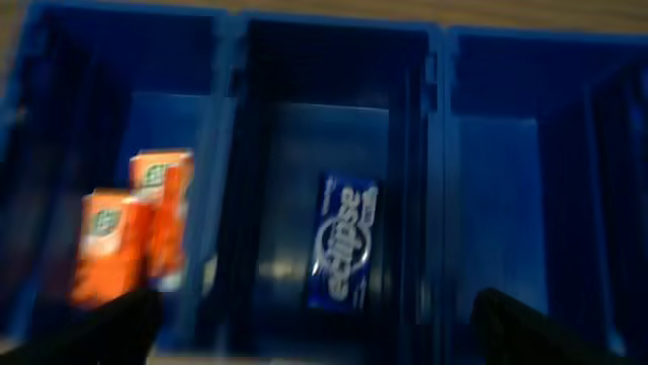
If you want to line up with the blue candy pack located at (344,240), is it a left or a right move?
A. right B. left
A

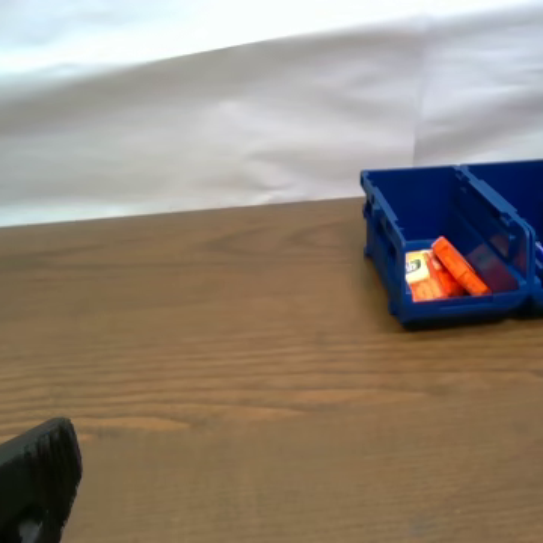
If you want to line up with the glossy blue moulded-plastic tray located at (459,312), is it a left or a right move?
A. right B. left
A

